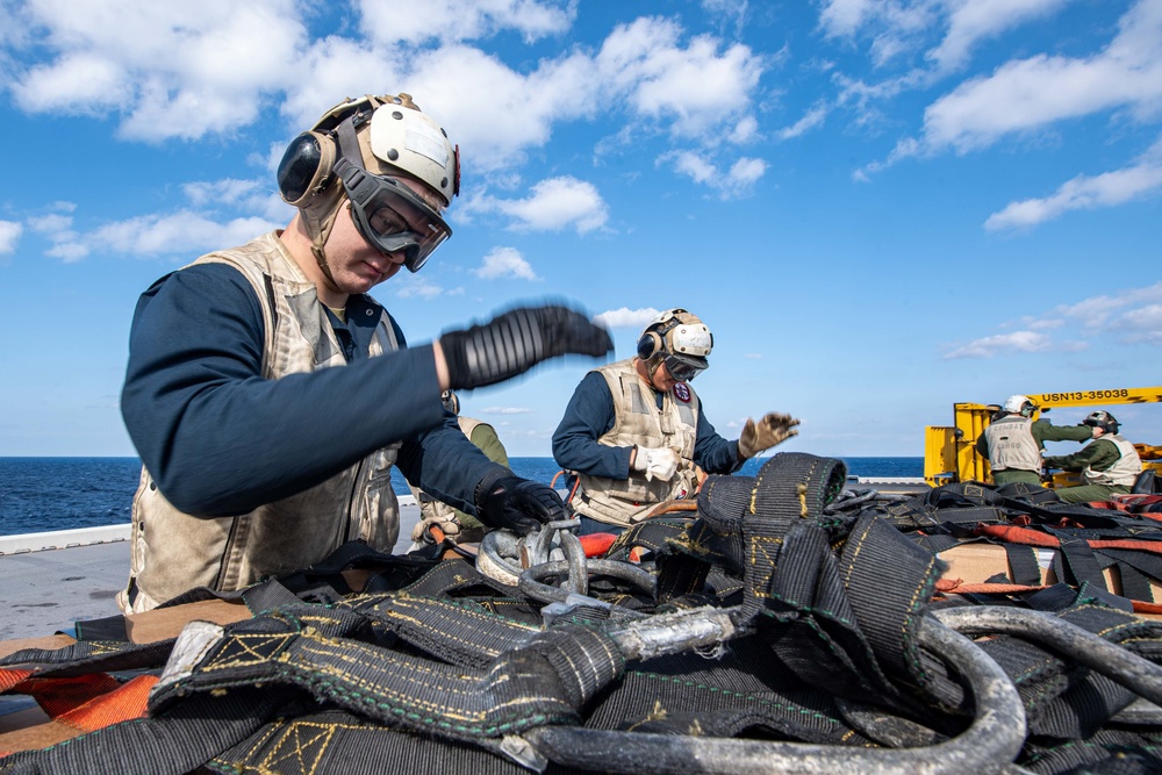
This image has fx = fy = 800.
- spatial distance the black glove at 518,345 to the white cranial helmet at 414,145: 39.2 centimetres.
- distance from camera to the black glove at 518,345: 80.2 centimetres.
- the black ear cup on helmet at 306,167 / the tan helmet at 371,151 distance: 8.6 centimetres.
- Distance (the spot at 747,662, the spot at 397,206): 68.4 centimetres.
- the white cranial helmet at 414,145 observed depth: 103.9 centimetres.
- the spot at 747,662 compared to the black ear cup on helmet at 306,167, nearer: The spot at 747,662.
